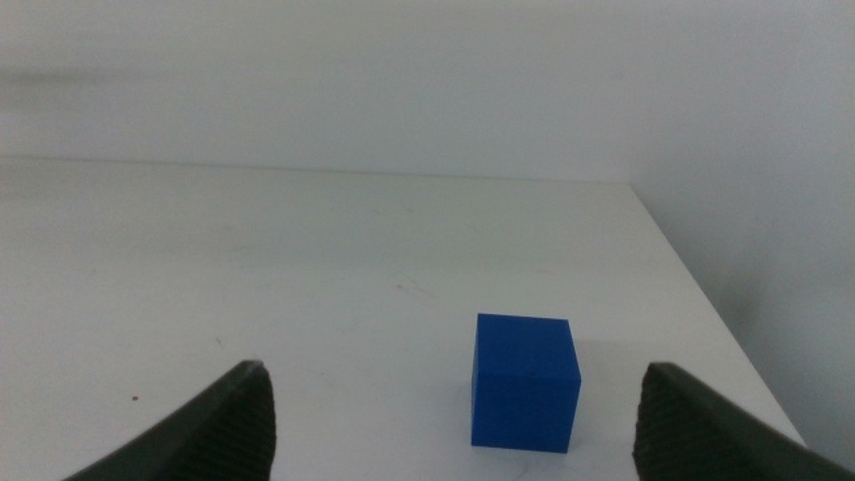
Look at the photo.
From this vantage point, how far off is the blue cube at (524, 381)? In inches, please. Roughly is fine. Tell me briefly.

It's 11 inches away.

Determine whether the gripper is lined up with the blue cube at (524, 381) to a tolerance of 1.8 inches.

no

